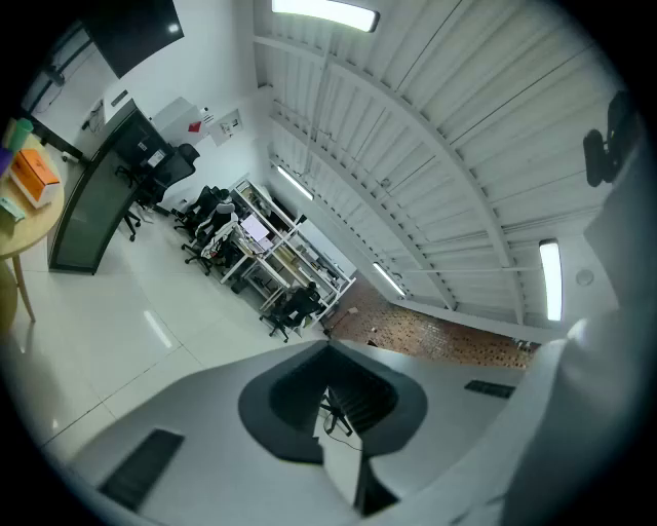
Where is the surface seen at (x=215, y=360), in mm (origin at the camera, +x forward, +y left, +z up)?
(2081, 2080, -1727)

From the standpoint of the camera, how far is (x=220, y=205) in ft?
10.069

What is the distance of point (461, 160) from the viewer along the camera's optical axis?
182.6 centimetres

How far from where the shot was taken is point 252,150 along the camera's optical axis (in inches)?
195.47

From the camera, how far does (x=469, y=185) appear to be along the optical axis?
1.851 meters

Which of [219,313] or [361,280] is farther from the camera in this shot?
[361,280]

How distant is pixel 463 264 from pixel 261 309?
21.867 ft

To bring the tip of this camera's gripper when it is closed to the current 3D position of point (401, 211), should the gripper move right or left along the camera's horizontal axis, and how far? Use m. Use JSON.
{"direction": "right", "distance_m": 1.893}

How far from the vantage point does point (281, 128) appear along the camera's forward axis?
13.930 feet

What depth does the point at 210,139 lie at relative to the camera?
10.116ft

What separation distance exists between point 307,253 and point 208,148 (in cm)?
556.5

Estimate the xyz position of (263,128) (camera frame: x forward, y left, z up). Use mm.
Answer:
(4409, 2578, 4915)

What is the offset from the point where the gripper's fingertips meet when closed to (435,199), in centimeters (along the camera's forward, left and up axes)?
(280.5, -223.1, 141.9)

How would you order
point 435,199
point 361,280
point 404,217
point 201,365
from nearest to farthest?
point 201,365
point 435,199
point 404,217
point 361,280

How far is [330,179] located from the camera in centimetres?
522.5

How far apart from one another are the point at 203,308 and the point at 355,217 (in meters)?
5.752

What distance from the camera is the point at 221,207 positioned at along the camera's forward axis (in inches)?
121.28

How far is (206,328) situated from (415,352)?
246.02 inches

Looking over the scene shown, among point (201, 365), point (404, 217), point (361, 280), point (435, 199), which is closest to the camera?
point (201, 365)

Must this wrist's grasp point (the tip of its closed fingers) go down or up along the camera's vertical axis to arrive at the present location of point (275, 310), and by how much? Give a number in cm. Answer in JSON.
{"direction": "down", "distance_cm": 154.1}

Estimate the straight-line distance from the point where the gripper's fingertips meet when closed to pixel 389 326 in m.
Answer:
7.770

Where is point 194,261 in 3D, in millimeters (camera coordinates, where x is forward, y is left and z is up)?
(3841, 4248, 21)

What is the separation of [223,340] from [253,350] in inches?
31.26

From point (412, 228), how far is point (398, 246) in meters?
1.137

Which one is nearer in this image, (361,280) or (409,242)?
(409,242)

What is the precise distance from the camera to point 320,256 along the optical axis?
7.418 metres

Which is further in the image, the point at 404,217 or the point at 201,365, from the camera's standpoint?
the point at 404,217
